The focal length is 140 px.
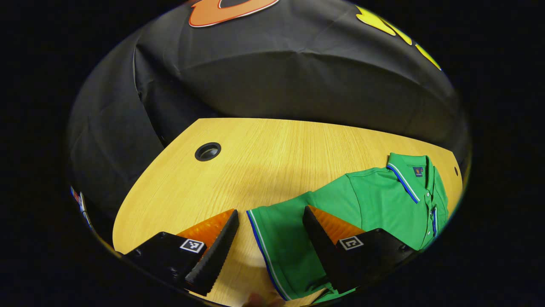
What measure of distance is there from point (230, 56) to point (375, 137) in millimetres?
373

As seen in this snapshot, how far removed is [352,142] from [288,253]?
0.236 m

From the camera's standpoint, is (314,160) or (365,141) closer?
(314,160)

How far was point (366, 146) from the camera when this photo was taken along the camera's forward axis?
0.217 m

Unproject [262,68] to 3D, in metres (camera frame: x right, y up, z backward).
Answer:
(-0.018, 0.200, -0.223)

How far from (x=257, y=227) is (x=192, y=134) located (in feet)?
0.878

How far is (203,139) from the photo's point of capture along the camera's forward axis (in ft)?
0.845

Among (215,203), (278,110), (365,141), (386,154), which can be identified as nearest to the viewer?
(215,203)

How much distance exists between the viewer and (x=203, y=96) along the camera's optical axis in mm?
295

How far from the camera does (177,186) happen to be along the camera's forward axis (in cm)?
16.6

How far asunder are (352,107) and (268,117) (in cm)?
19.9

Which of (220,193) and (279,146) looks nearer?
(220,193)

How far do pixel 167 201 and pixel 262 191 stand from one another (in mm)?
141

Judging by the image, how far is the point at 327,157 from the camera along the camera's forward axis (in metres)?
0.203

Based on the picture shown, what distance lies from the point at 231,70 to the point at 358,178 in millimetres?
332

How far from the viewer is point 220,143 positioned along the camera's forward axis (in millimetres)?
245

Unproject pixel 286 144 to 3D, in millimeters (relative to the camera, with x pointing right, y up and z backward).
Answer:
(26, 23, -236)

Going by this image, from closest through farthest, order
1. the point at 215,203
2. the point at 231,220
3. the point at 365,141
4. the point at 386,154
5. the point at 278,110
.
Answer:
1. the point at 231,220
2. the point at 215,203
3. the point at 386,154
4. the point at 365,141
5. the point at 278,110

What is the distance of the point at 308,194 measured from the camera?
0.511 feet

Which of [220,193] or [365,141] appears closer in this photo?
[220,193]

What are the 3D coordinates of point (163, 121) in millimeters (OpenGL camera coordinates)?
(-376, 136, -352)

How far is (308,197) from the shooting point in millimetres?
153

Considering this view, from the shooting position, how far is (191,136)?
27.1 cm
